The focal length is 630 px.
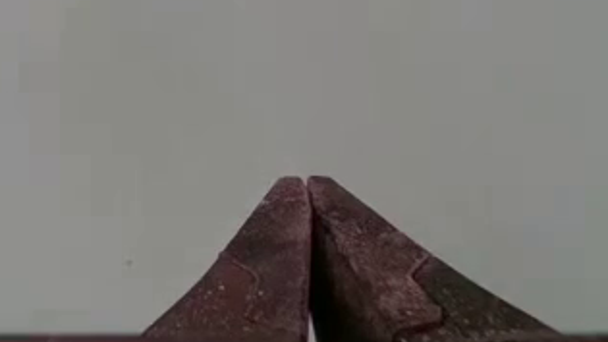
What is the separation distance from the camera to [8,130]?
241 millimetres

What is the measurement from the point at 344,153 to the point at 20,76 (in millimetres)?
138

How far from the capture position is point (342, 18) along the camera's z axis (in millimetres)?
244

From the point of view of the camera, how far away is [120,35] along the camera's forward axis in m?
0.250

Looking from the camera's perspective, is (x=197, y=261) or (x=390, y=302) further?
(x=197, y=261)

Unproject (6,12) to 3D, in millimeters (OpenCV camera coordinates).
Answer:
(-131, -69, 259)

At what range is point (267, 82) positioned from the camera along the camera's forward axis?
23.7 centimetres

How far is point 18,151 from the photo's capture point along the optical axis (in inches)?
9.32

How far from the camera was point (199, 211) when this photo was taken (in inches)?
8.79

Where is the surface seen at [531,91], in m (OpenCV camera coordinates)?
(0.080, -0.029, 0.227)

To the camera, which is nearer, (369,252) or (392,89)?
(369,252)

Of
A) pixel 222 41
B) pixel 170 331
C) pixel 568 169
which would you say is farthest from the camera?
pixel 222 41

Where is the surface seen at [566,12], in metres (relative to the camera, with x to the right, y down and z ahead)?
(0.097, -0.059, 0.236)

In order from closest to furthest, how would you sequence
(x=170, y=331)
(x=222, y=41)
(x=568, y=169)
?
(x=170, y=331), (x=568, y=169), (x=222, y=41)

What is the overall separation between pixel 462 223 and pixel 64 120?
15.3cm

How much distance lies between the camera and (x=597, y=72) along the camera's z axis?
0.227 m

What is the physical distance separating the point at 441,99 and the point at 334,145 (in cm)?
4.2

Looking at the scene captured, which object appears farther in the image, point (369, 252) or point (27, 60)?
point (27, 60)

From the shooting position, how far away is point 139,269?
0.218 meters

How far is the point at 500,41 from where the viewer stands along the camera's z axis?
0.769 feet

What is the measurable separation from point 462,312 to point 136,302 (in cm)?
16.9

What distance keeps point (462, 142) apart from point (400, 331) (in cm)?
17.0
